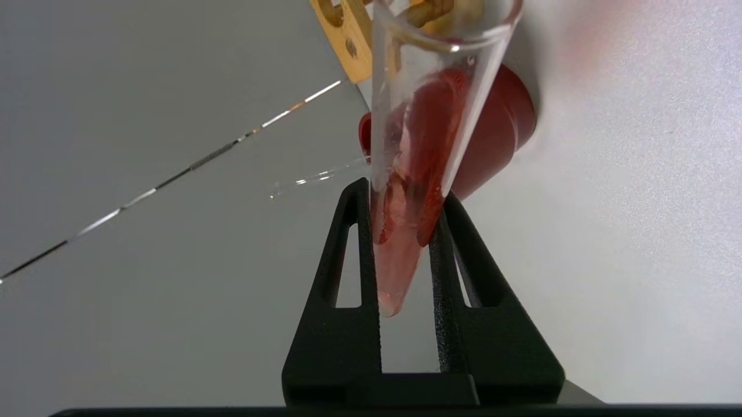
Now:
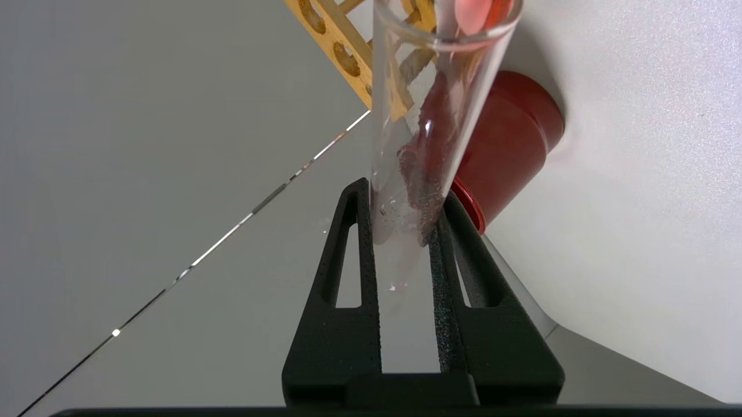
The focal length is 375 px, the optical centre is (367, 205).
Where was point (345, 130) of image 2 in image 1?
[304, 100]
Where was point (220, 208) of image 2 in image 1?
[152, 158]
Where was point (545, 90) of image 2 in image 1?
[524, 84]
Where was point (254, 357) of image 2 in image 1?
[168, 328]
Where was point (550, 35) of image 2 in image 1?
[542, 26]
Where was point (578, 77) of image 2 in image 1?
[560, 76]
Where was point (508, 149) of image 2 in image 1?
[480, 138]
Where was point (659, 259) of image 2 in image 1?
[594, 271]
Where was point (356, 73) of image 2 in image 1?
[337, 23]
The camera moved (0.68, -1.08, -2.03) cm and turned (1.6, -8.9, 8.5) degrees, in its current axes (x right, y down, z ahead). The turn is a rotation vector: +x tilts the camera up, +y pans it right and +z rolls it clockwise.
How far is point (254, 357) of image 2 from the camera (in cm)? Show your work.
Same point in image 1: (168, 328)
Lens distortion: small
With the camera's turn undone = (168, 328) rotated by (-1.6, 8.9, -8.5) degrees = (255, 354)
Shift in y = 354 - 357 = -3 px, too small to triangulate
Depth by eye: about 42.5 cm
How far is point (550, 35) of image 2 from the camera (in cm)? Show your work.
Same point in image 1: (542, 26)
Lens distortion: small
With the camera's turn undone = (542, 26) rotated by (-1.6, 8.9, -8.5) degrees = (585, -6)
Shift in y = -6 - 35 = -41 px
Pixels from centre = -6 - 205 = -211 px
Depth = (focal length * move down - pixels from centre * move ahead) / shift = (375 * (-1.08) - (-211) * (-2.03)) / (-41) = (-405 - 428.33) / (-41) = -833.33 / (-41) = 20.3 cm
